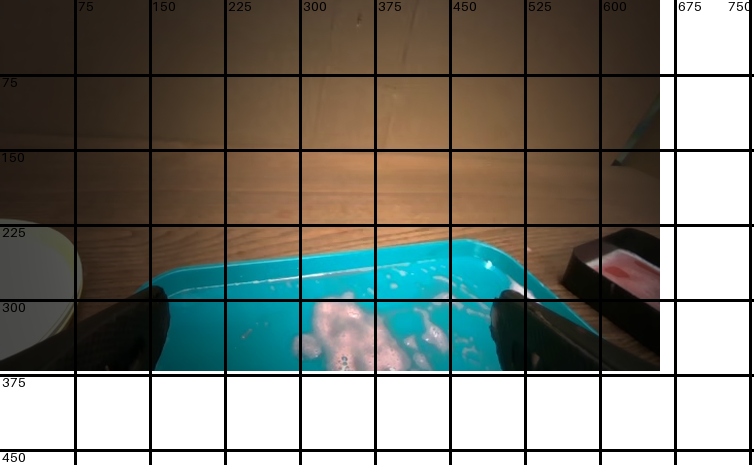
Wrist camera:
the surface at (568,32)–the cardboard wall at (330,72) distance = 0.493m
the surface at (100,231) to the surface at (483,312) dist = 0.409m
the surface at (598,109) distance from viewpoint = 0.777m
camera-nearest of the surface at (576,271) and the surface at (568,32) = the surface at (576,271)
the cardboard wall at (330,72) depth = 0.593m
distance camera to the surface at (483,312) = 0.336m
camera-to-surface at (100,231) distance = 0.356m
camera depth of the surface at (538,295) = 0.364m
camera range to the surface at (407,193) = 0.549m
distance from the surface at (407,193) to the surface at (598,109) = 0.584m
